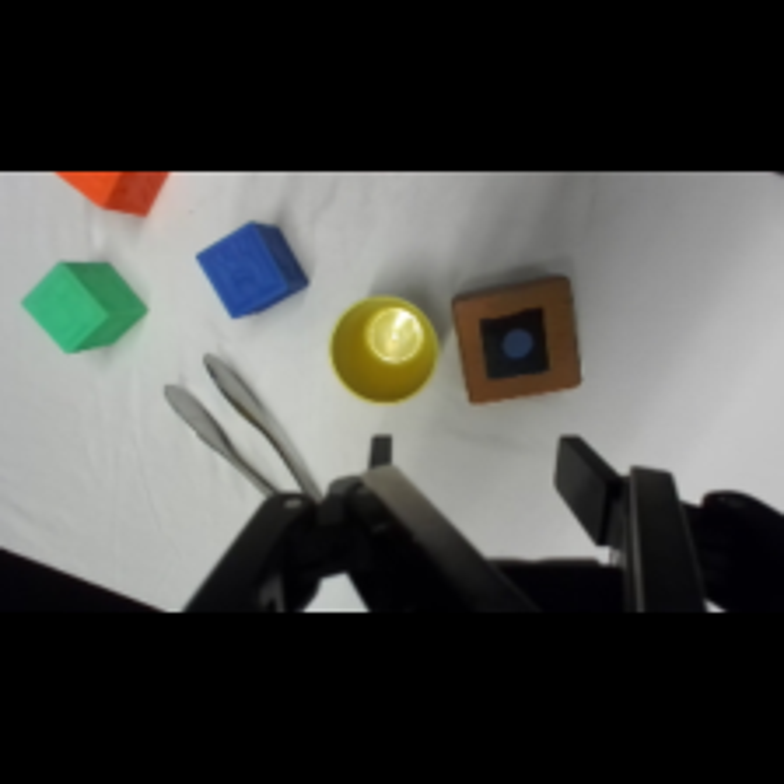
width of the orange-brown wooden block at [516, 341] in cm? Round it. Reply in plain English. Just about 8 centimetres.
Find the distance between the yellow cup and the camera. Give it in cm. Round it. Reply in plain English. Its depth is about 38 centimetres.
